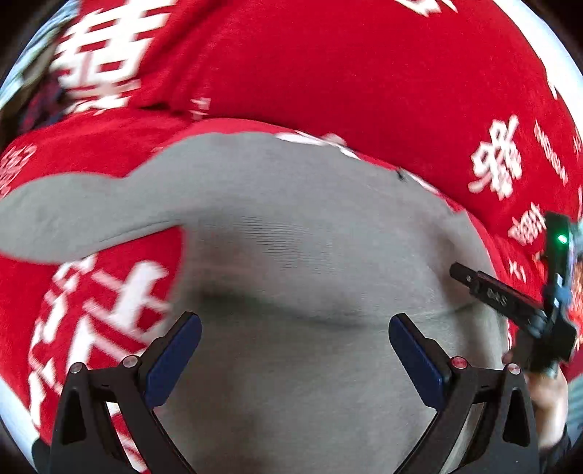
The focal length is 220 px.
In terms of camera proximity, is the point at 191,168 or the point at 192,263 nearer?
the point at 192,263

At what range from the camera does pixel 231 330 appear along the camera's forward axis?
0.451 ft

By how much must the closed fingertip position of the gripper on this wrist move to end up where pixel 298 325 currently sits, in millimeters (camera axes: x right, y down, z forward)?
(3, 19, 21)

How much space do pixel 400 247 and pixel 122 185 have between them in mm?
328

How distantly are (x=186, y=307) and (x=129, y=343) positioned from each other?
0.054 m

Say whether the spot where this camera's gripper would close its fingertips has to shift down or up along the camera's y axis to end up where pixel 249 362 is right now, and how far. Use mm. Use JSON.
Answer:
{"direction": "down", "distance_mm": 39}

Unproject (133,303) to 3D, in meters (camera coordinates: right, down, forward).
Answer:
(-0.117, 0.040, 0.131)

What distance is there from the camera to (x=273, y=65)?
247 mm

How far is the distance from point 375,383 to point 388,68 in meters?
0.385

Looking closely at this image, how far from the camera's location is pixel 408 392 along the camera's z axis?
5.60 inches

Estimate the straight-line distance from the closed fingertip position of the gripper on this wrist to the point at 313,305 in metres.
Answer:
0.035

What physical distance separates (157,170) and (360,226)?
9.11 inches

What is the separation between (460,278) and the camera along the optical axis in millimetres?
184

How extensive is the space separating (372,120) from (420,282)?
253 mm

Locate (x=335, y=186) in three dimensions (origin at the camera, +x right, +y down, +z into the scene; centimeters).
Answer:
(5.0, -7.4, 25.7)

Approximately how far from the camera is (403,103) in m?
0.262

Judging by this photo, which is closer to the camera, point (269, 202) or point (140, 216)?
point (140, 216)

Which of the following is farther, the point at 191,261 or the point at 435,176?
the point at 435,176

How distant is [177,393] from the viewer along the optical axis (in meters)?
0.107

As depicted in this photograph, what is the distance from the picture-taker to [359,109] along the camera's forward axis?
28.6 cm

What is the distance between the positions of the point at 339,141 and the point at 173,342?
1.215 feet

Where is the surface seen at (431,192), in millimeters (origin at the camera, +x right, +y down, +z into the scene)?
(245, -100, 337)

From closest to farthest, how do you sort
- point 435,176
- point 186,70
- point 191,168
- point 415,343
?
point 415,343 → point 191,168 → point 186,70 → point 435,176

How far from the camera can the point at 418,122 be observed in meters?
0.280

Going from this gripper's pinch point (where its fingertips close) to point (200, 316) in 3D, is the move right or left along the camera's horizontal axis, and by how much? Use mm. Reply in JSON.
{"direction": "left", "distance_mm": 61}

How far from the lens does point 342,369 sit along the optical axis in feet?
0.466

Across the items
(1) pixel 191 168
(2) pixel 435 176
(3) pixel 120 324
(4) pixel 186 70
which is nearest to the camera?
(3) pixel 120 324
